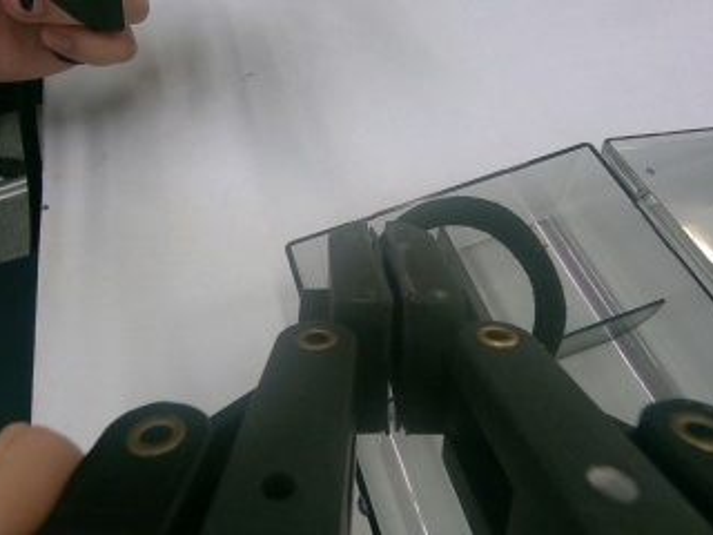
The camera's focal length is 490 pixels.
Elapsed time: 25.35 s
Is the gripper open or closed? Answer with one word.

Closed

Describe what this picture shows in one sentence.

A dark robot gripper is seen from above a white surface, in front of a clear plastic container with a dark curved ring, while part of a person's hand shows at the upper left.

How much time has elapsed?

25.35 seconds

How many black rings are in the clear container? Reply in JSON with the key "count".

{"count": 1}

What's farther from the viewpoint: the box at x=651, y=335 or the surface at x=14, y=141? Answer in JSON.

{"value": "surface at x=14, y=141"}

